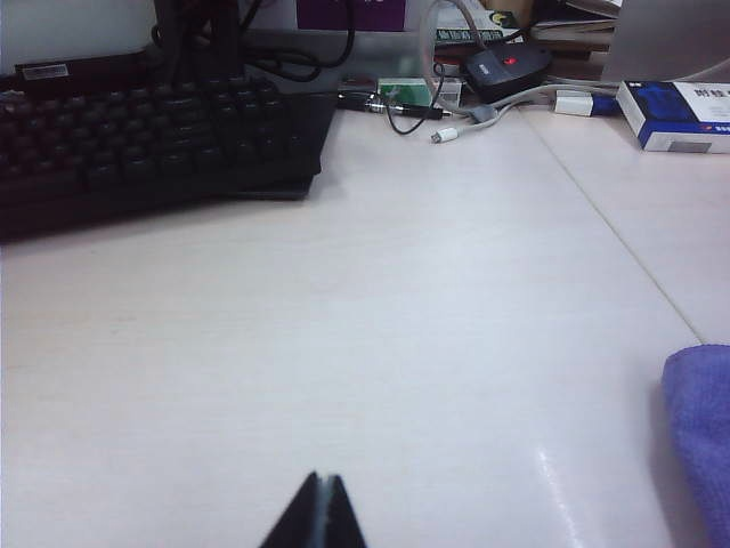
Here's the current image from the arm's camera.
[request] Give me the range from the camera to point (646, 50). Tell me briefly.
[reply] That's 58.1 centimeters.
[request] Work out how far point (630, 265) is from the camera's viewpoint. Tell me briefly.
[reply] 35.7 centimeters, roughly.
[request] what is distance of point (56, 158) to the camera
Tell me briefly.
[reply] That's 36.3 centimeters.
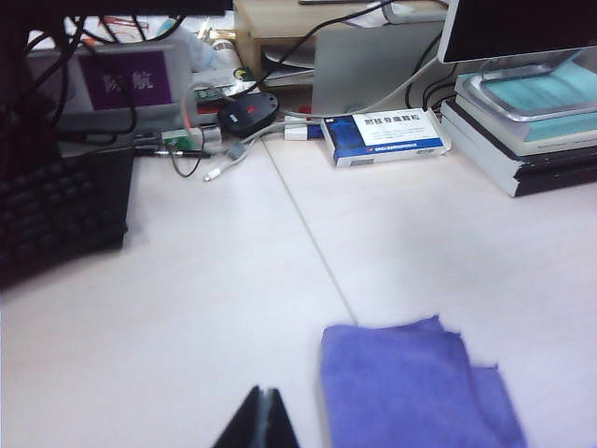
[request] Give me the range from the camera to point (415, 430). Tell me briefly.
[reply] That's 36.3 centimeters.
[request] Work out how far point (48, 349) is from the camera's viewpoint. Tell me briefly.
[reply] 42.0 centimeters, roughly.
[request] what is distance of point (56, 216) to the camera
Tell me briefly.
[reply] That's 49.7 centimeters.
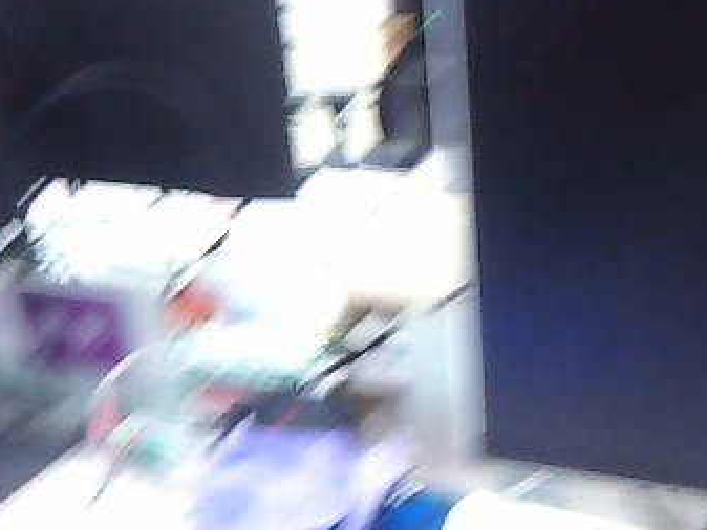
[request] Give me the range from the camera to point (227, 28). Tell me briefly.
[reply] That's 73.2 centimeters.
[request] Work out how far point (458, 440) is from the camera's viewpoint. Tell me briefly.
[reply] 70.8 centimeters, roughly.
[request] what is distance of point (672, 61) to the camera
Tell me briefly.
[reply] That's 37.8 centimeters.
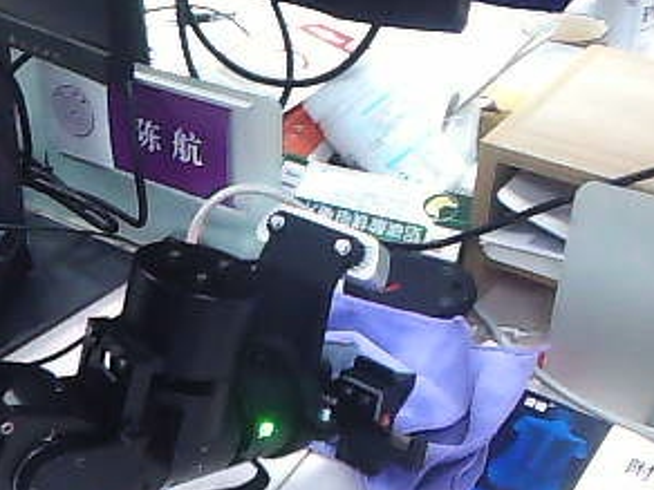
[request] Give me the range from the camera to point (126, 363). Tell me briefly.
[reply] That's 42.7 centimeters.
[request] Work out how far point (139, 363) is from the camera's viewpoint. Tell me briefly.
[reply] 42.6 centimeters, roughly.
[request] what is distance of point (144, 397) to the camera
Tell me briefly.
[reply] That's 43.7 centimeters.
